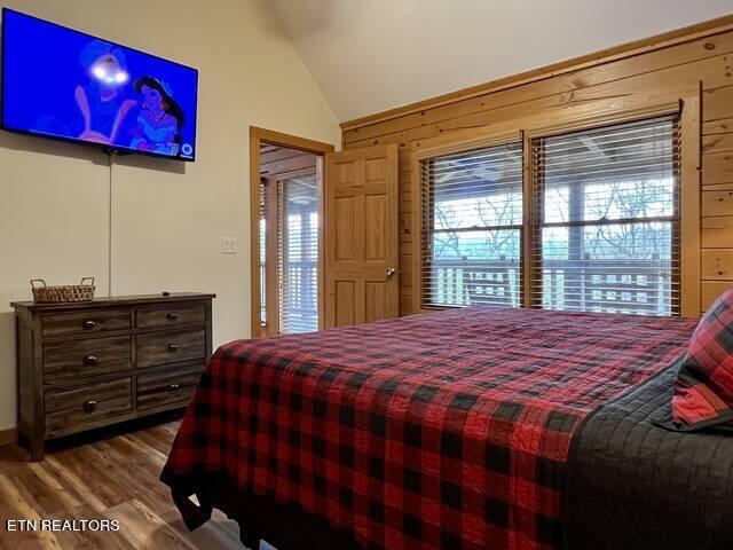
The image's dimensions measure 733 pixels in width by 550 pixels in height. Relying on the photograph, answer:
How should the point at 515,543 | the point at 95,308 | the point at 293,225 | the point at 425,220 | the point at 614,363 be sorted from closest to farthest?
the point at 515,543
the point at 614,363
the point at 95,308
the point at 425,220
the point at 293,225

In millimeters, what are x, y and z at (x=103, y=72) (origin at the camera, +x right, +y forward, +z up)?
(-1572, 2877, 1209)

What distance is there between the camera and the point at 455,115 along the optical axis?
3939 millimetres

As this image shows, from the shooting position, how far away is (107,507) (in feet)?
6.39

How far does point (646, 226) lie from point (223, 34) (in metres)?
3.33

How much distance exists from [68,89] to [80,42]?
28cm

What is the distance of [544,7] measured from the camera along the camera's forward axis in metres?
3.13

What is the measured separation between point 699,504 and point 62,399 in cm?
278

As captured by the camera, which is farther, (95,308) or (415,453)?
(95,308)

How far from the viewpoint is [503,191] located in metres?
3.69

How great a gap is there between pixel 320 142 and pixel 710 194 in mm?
3069

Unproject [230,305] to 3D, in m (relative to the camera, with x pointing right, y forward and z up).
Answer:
(-1.07, 3.79, -0.24)

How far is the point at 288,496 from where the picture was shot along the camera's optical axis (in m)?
1.31

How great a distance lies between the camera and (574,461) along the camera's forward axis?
2.64 feet

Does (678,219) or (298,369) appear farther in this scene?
(678,219)

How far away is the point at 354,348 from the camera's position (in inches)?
60.1

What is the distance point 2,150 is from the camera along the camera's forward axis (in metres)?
2.65

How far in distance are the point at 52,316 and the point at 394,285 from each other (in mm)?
2486

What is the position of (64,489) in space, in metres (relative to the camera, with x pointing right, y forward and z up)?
(-1.33, 2.12, -0.94)

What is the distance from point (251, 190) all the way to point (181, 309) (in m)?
1.29

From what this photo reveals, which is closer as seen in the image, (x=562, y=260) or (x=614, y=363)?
(x=614, y=363)

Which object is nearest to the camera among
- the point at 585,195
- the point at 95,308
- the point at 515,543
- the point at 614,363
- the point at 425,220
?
the point at 515,543

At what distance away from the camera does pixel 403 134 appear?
4.28 m
